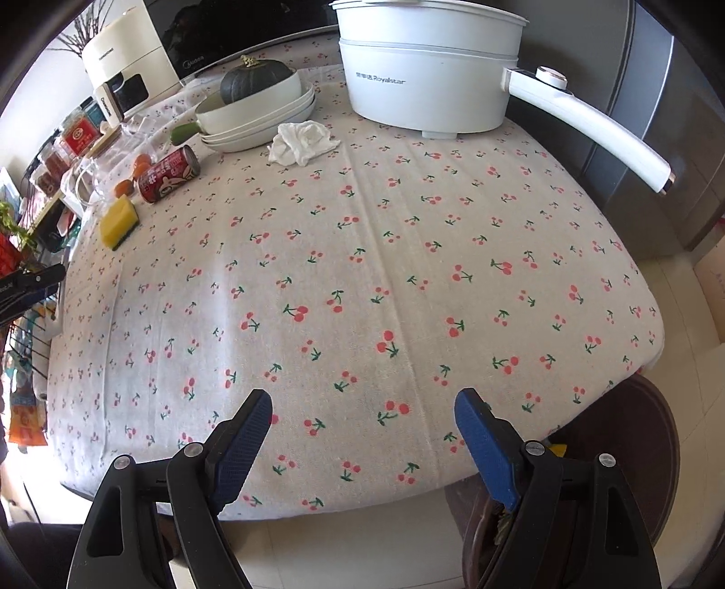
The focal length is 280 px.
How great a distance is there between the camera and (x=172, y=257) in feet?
0.784

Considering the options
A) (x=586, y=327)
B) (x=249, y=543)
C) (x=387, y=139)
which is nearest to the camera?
(x=586, y=327)

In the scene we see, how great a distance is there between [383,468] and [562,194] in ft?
0.998

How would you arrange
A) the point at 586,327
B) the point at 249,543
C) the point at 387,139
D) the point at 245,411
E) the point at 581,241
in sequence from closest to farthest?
the point at 245,411 → the point at 586,327 → the point at 581,241 → the point at 387,139 → the point at 249,543

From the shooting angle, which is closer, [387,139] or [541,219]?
[541,219]

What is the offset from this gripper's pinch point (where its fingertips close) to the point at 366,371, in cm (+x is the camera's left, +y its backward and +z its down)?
(0.0, -3.4, -0.5)

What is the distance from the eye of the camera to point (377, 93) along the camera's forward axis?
0.763 ft

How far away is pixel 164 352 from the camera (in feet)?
0.637

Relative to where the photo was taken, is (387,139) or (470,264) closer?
(470,264)

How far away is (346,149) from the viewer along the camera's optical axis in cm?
26.8

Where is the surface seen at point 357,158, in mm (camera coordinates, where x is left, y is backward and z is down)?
(7, -259, -169)

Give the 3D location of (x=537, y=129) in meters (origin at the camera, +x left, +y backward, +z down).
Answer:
(-0.321, -0.352, -0.352)

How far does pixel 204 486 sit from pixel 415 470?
0.114m

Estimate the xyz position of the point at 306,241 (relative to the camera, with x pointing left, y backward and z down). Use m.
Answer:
(0.046, -0.214, -0.062)

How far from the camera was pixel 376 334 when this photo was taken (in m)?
0.173

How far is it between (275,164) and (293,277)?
16.8 cm

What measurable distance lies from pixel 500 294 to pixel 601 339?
0.092m

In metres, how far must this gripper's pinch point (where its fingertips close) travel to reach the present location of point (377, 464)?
0.046

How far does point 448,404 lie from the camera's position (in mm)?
150

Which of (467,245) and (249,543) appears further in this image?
(249,543)

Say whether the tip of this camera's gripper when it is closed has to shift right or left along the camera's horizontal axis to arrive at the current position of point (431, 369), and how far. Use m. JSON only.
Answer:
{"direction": "right", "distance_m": 0.038}

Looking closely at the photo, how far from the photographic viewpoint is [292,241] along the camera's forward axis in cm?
21.5

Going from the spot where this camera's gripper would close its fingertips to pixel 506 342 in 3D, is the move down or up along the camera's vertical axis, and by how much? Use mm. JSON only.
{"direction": "up", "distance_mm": 22}

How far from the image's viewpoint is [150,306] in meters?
0.217

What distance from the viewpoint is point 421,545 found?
0.352m

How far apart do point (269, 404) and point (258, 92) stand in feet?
1.078

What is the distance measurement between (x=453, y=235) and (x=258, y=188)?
0.201 meters
